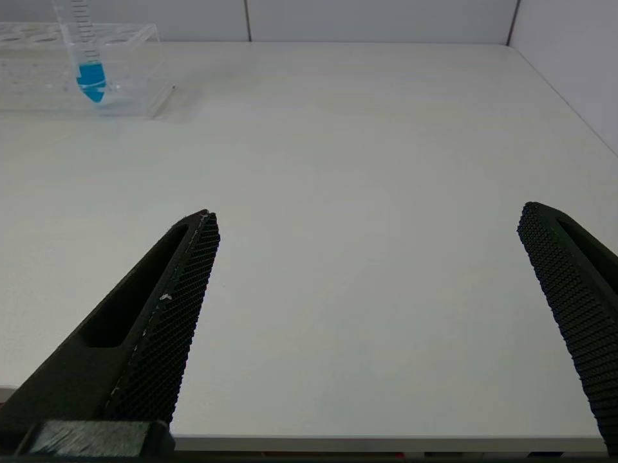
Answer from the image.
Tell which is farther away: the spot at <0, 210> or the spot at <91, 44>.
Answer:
the spot at <91, 44>
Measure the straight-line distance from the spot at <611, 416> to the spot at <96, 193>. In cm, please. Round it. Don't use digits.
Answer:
forty-two centimetres
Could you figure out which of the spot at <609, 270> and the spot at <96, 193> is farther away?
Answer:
the spot at <96, 193>
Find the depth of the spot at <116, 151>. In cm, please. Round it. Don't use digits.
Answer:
forty-six centimetres
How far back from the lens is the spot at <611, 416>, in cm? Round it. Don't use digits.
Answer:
eight centimetres
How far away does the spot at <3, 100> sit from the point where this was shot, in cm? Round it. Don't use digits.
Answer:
fifty-three centimetres
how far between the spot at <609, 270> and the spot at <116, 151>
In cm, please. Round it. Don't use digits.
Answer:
forty-seven centimetres
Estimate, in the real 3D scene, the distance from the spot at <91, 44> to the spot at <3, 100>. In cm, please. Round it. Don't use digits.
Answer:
fifteen centimetres
